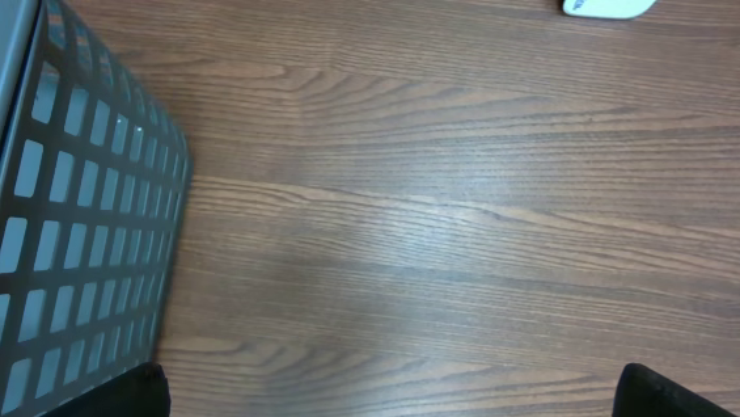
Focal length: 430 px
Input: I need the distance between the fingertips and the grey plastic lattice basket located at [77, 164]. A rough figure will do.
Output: 9 inches.
